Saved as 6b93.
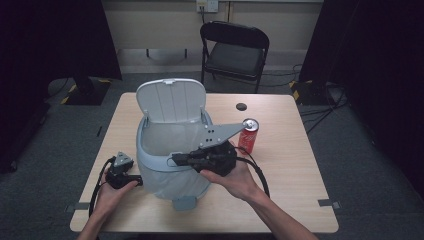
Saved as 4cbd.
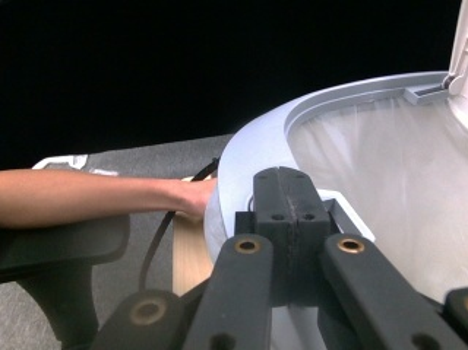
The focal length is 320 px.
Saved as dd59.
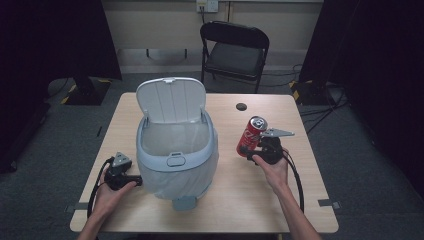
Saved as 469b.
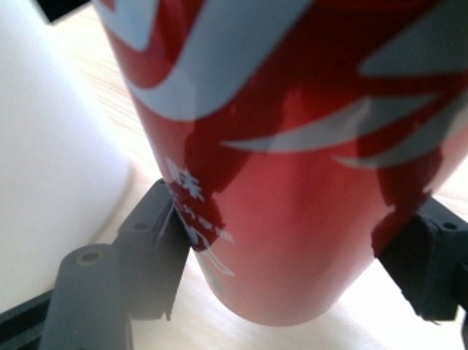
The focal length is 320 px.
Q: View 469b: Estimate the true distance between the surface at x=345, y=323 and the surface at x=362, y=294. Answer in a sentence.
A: The vector from the surface at x=345, y=323 to the surface at x=362, y=294 has a length of 0.018 m.
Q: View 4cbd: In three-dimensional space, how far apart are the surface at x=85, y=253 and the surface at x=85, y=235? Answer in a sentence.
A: The actual distance between the surface at x=85, y=253 and the surface at x=85, y=235 is close to 0.025 m.
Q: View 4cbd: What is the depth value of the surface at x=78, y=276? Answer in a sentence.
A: The scene depth at the surface at x=78, y=276 is 0.392 m.
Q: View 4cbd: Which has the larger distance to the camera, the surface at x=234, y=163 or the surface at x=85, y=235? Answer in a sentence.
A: Of the surface at x=234, y=163 and the surface at x=85, y=235, the one farther from the camera is the surface at x=85, y=235.
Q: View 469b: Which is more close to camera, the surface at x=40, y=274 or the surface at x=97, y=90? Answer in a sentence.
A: For the surface at x=40, y=274 versus the surface at x=97, y=90, closer to the camera is the surface at x=40, y=274.
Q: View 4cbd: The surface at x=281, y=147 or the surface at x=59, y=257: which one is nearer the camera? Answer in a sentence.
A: Comparing the surface at x=281, y=147 with the surface at x=59, y=257, the nearer to the camera is the surface at x=281, y=147.
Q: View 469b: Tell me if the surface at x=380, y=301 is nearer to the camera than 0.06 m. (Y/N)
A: N
